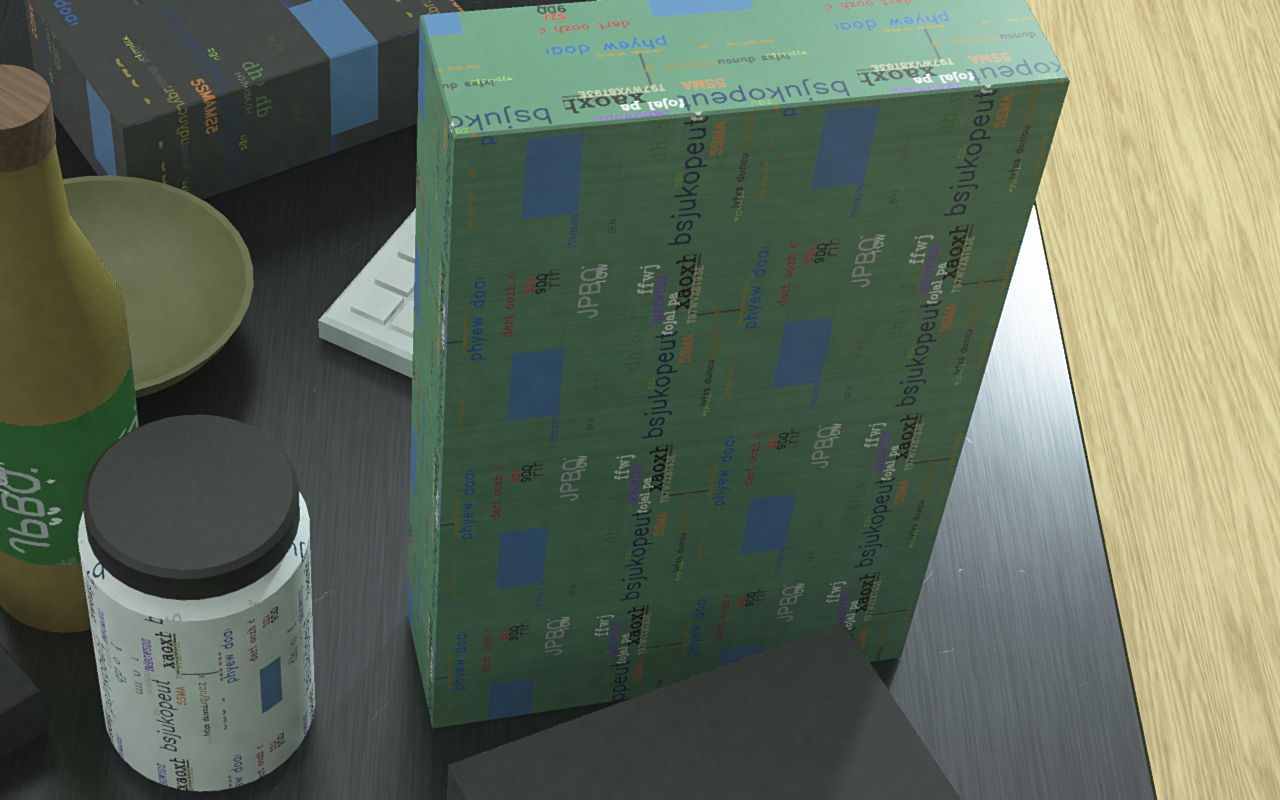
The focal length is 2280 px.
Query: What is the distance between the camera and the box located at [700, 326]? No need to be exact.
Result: About 696 mm from the camera.
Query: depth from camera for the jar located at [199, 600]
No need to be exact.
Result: Approximately 720 mm.
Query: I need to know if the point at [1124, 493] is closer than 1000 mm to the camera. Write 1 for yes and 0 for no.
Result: 0
